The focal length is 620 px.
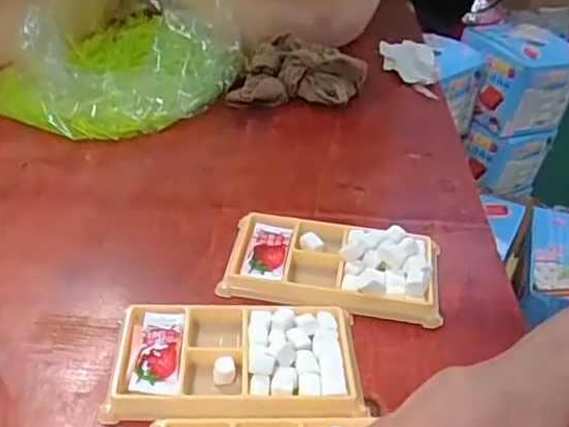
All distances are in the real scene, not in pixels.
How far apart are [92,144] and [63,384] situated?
0.259 meters

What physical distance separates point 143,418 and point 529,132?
3.299 feet

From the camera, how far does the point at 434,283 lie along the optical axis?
0.393 m

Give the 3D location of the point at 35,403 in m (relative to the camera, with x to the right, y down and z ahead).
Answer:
(-0.131, 0.100, 0.311)

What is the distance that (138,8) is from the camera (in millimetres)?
635

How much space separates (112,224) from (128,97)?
13.8 cm

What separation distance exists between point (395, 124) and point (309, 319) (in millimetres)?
275

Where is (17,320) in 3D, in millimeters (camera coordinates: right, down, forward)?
(-162, 64, 363)

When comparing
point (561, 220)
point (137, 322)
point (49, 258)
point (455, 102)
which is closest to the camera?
point (137, 322)

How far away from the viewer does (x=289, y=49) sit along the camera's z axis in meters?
0.599

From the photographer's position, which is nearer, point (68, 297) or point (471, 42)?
point (68, 297)

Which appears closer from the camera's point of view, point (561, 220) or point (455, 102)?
point (561, 220)

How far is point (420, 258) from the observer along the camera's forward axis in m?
0.406

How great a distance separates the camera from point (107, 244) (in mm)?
420

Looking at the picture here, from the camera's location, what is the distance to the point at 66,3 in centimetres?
56.7

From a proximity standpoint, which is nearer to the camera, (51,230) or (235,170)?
(51,230)

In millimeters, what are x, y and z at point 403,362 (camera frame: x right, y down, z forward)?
(69, 87, 356)

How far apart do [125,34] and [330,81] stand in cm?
21.8

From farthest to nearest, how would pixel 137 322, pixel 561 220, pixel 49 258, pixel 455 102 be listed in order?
pixel 455 102, pixel 561 220, pixel 49 258, pixel 137 322

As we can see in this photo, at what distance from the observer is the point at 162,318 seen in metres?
0.356

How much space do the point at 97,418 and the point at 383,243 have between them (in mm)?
207

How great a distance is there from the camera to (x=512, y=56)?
1089 millimetres

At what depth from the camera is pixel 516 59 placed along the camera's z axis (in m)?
1.085
